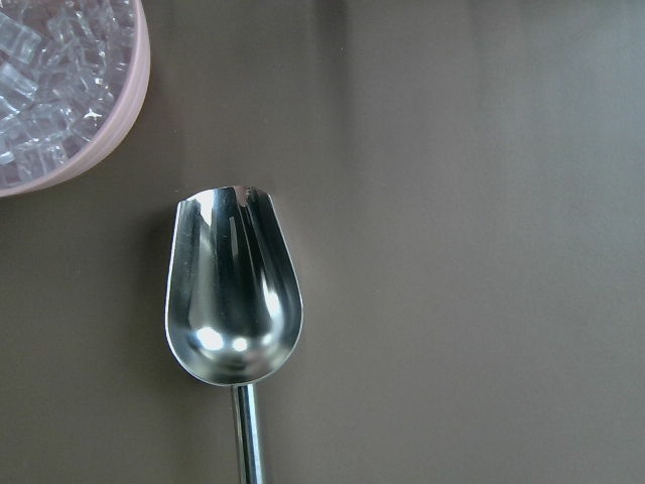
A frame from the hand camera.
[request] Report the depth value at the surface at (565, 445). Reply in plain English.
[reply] About 36.9 centimetres.
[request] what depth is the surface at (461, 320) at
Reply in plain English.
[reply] That's 36.9 centimetres.
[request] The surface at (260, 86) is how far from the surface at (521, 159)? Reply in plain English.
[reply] My estimate is 21.4 centimetres.
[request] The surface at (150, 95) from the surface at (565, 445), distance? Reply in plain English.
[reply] They're about 42.9 centimetres apart.
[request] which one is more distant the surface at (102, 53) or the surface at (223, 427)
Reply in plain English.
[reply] The surface at (223, 427) is the more distant one.
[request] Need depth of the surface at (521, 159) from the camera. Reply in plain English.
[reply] The depth is 37.0 centimetres.
